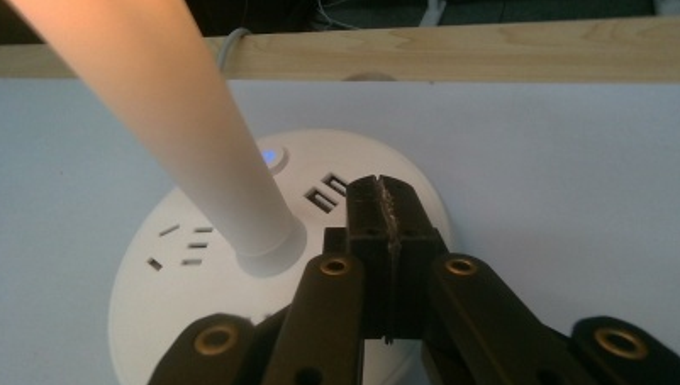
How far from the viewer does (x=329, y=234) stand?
0.101 m

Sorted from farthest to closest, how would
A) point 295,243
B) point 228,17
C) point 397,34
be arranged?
1. point 228,17
2. point 397,34
3. point 295,243

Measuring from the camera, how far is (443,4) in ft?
4.540

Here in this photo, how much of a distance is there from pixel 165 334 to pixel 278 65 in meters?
0.240

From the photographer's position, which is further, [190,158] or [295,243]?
[295,243]

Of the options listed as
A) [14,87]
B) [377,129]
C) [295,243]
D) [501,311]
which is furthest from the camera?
[14,87]

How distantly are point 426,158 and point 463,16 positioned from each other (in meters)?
1.360

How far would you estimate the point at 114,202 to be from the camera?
0.201 metres

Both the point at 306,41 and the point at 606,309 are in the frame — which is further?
the point at 306,41

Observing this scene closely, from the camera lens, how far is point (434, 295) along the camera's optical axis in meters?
0.069

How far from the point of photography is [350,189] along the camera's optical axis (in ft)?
0.327

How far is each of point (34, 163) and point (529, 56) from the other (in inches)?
13.21

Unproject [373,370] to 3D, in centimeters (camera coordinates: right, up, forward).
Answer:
(0.7, -3.8, 7.9)

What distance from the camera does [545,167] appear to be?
0.520 feet

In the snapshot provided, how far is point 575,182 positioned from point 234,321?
0.147 metres

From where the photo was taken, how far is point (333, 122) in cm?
20.6

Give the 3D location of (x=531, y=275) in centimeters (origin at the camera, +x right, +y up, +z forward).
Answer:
(6.8, -2.9, 13.0)

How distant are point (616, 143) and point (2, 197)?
33.5 centimetres

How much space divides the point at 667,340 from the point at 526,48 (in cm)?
20.1

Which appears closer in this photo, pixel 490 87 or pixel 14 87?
pixel 490 87

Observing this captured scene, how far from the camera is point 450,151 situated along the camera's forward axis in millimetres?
175

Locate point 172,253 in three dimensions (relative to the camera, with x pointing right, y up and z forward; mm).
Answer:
(-59, -22, 130)

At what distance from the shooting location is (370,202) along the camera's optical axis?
0.092 metres
